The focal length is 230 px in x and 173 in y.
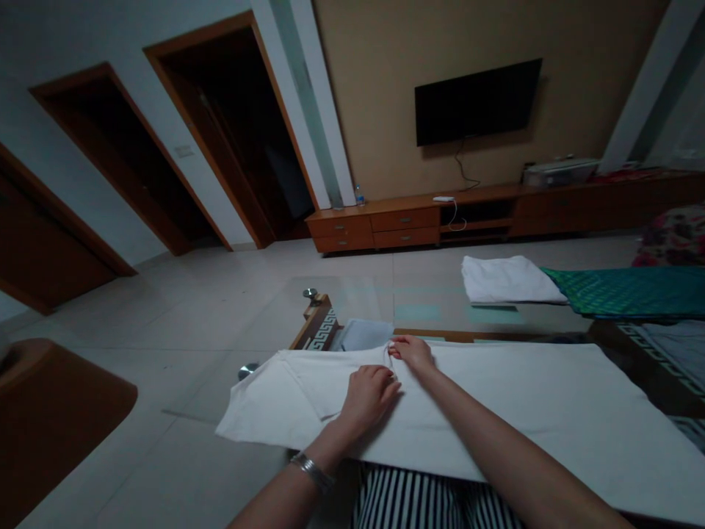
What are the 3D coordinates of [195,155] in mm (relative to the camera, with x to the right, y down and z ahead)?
(-1408, -1299, 2109)

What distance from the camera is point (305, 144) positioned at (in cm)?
185.0

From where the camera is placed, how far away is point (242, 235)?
269.3 centimetres

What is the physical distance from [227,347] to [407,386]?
122.5cm

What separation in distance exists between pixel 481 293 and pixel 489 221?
1.40m

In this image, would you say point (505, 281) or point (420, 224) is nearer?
point (505, 281)

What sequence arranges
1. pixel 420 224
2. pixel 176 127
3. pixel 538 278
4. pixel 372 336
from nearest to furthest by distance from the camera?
pixel 538 278
pixel 372 336
pixel 420 224
pixel 176 127

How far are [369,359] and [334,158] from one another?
6.465ft

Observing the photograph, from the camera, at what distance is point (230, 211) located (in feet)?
8.30

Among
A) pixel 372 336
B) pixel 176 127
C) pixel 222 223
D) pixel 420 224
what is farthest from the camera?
pixel 222 223

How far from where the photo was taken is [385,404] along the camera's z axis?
365 mm

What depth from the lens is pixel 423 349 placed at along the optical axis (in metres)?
0.42

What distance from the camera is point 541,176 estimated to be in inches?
62.58

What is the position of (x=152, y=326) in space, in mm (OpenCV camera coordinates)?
(-1476, 610, 1655)

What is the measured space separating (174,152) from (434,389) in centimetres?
296.2

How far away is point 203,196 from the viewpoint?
8.138 feet

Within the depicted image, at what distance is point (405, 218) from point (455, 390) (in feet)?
5.06

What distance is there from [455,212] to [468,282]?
1.21m

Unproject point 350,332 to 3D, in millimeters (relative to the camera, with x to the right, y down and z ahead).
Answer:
(-9, 398, 999)

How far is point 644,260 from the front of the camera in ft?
3.15

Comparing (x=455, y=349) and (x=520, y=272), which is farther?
(x=520, y=272)

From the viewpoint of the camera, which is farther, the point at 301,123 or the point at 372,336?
the point at 301,123

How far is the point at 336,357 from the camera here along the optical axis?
1.614ft
